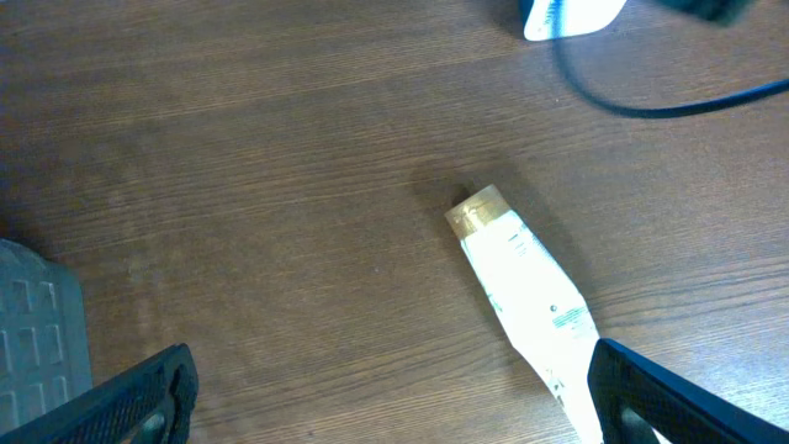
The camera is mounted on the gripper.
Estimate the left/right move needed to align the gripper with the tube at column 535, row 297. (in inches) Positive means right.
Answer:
4
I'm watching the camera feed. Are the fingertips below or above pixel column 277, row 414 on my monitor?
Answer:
Above
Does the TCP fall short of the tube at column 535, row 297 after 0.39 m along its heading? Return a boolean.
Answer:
False
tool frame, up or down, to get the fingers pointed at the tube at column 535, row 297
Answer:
down
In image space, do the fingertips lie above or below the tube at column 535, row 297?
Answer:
Below
